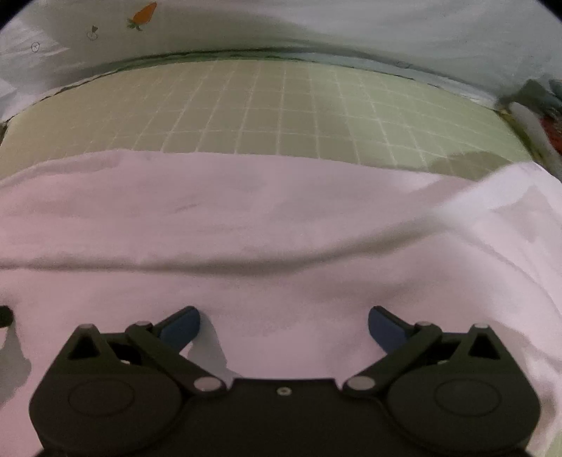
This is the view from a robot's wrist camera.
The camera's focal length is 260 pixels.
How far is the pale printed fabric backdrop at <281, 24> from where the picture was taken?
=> 0.285 m
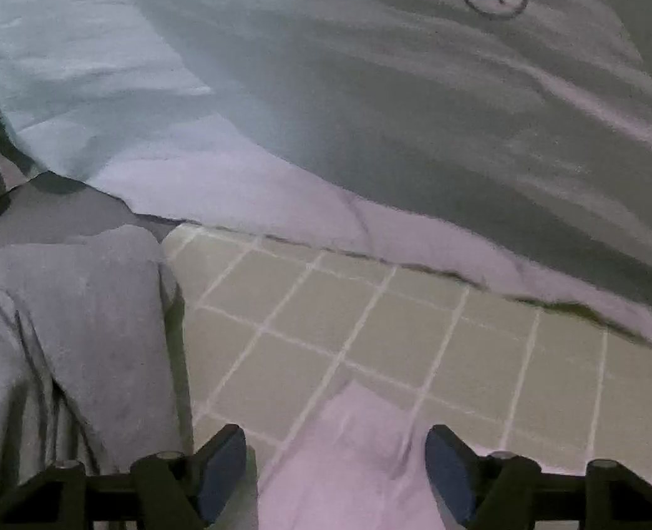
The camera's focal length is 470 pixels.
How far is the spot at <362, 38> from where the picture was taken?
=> 0.202 m
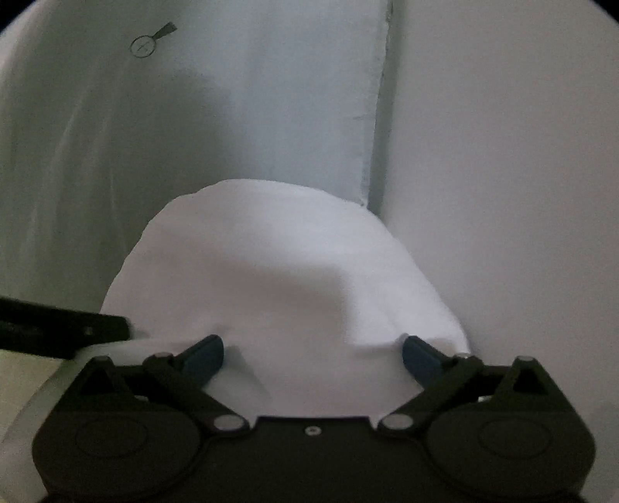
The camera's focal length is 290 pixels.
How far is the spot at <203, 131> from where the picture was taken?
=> 0.241 m
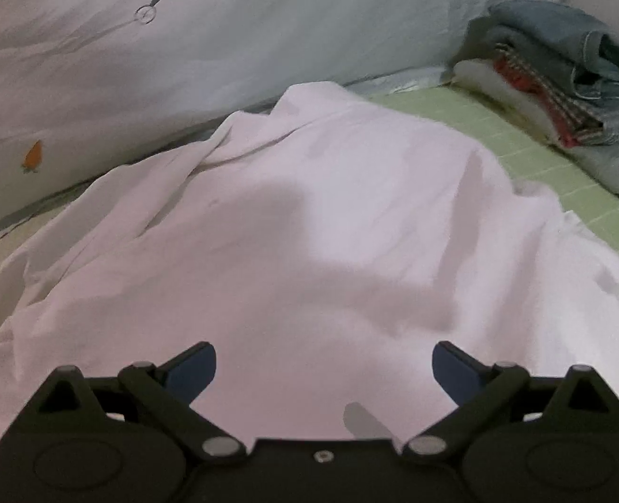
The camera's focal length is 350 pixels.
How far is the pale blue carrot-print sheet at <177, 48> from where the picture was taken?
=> 0.369 m
